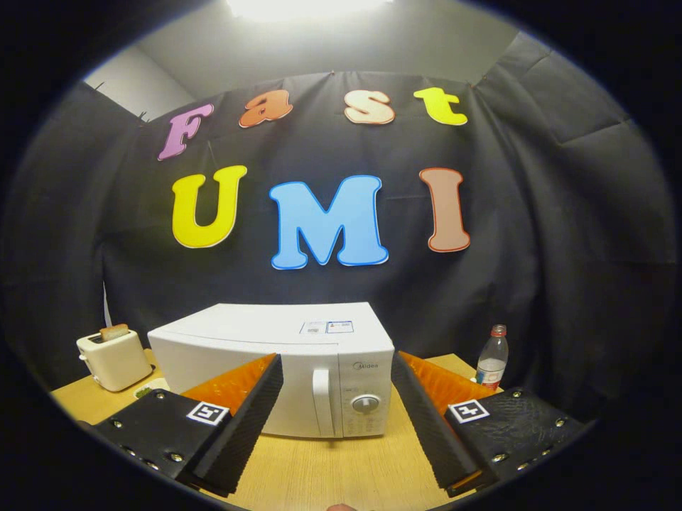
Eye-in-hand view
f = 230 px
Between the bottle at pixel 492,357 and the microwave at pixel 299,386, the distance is 338mm.
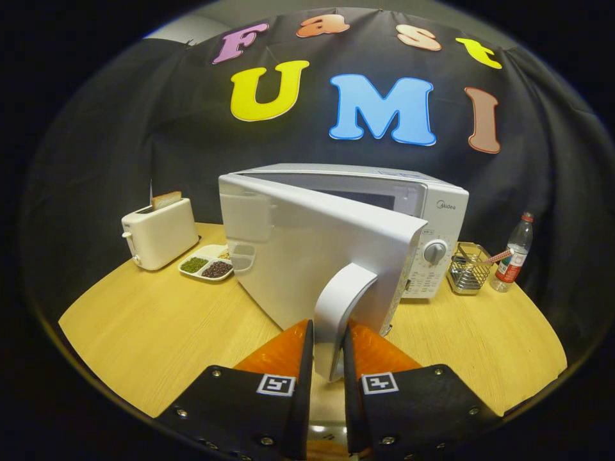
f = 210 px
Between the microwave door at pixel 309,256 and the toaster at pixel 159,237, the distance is 497mm.
